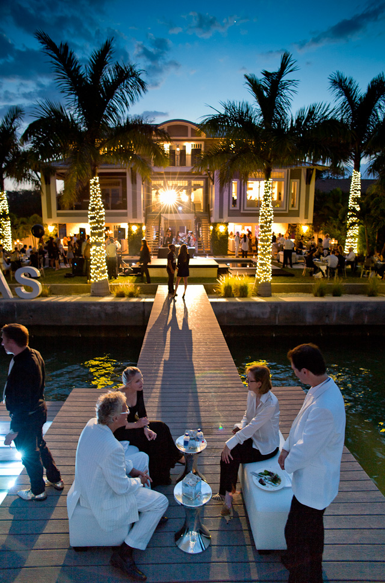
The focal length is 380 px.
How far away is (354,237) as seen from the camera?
63.1ft

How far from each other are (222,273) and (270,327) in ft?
19.5

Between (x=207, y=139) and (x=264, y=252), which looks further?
(x=207, y=139)

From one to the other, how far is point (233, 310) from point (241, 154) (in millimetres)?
5259

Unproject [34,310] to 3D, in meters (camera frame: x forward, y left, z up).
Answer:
(11.95, 5.02, -0.61)

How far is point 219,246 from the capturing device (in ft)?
84.8

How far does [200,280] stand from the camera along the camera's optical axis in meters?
16.3

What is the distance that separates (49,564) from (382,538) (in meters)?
2.62

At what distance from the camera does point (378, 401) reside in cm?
776

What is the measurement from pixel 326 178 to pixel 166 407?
143ft

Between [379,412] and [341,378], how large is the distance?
67.2 inches

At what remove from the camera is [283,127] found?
39.8 ft

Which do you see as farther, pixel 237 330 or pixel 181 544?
pixel 237 330

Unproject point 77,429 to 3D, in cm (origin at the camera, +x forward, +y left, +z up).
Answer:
(478, 146, -176)

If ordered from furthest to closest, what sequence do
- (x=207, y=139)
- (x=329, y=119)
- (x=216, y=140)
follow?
(x=207, y=139) > (x=216, y=140) > (x=329, y=119)

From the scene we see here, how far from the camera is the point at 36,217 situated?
2972 centimetres

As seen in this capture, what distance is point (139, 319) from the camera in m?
12.1

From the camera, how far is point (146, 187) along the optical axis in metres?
28.9

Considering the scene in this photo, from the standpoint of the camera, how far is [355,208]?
19062 millimetres

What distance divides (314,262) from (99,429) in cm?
1559

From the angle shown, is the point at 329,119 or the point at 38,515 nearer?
the point at 38,515

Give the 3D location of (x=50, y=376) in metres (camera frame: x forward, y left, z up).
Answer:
(8.95, 3.37, -2.02)

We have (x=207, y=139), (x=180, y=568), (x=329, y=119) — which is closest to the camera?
(x=180, y=568)
